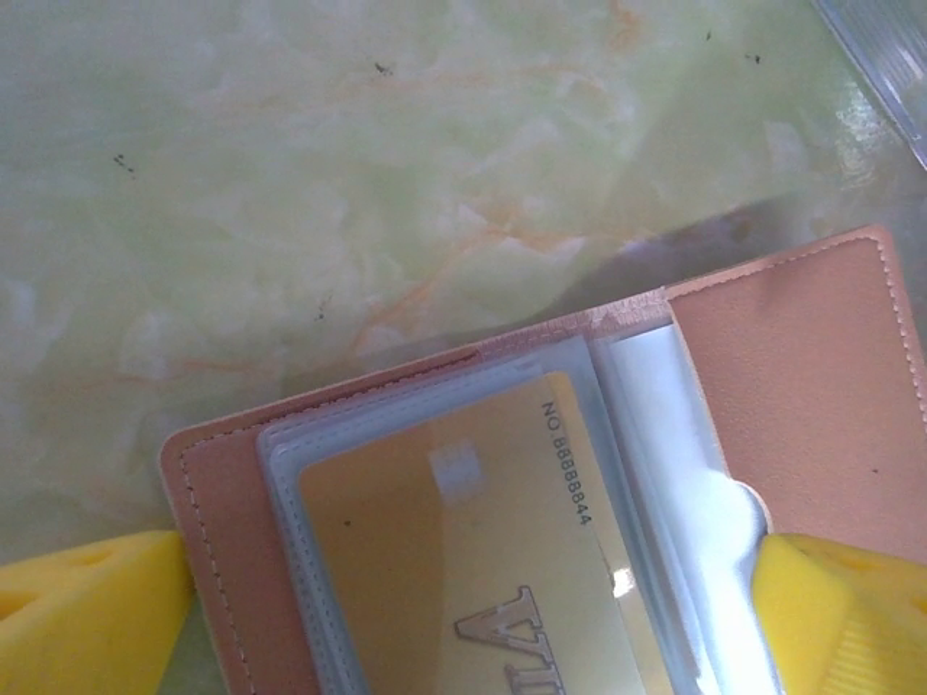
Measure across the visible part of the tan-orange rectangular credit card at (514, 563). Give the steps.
Physical size ≈ 5.0 cm
Endpoints: (346, 620), (618, 529)
Size in the image = √((618 - 346)² + (620 - 529)²) = 287 px
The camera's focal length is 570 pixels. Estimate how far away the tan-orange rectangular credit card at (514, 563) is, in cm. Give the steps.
Distance from the camera = focal length × physical size / size in the image = 570 × 5.0 / 287 = 9.9 cm
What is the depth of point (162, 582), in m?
0.088
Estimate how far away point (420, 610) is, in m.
0.098
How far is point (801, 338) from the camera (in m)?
0.122
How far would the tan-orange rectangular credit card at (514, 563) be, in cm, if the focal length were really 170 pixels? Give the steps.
Distance from the camera = focal length × physical size / size in the image = 170 × 5.0 / 287 = 3.0 cm
